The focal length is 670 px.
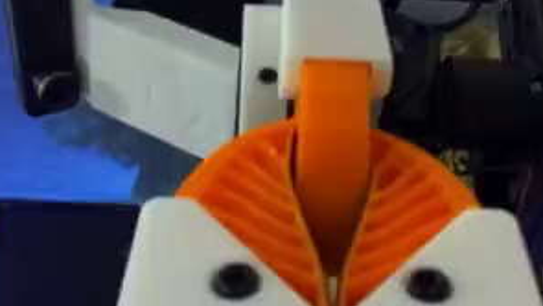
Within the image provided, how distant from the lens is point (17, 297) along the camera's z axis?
6.132 ft

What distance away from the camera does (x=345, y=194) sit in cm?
14.6

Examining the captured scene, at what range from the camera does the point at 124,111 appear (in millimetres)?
333

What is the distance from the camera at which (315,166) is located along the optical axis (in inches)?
5.76

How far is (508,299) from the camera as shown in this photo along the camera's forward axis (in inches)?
4.52

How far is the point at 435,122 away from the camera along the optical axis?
399mm

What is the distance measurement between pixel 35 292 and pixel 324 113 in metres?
1.881

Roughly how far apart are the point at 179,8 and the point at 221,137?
0.250ft

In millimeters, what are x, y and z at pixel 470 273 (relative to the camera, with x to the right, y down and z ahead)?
(35, 21, 119)

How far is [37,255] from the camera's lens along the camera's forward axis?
1.908m

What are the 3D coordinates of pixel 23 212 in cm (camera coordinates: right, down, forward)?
(-68.8, 16.3, 194.5)

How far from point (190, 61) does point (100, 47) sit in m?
0.050

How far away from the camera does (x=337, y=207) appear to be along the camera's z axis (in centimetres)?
14.6

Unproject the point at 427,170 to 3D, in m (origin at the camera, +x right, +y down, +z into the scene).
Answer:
(0.034, 0.004, 0.146)

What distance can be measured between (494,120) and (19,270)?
67.96 inches

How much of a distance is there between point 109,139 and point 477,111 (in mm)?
2160

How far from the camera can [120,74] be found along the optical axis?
32.4 centimetres

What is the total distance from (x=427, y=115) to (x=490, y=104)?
0.049m
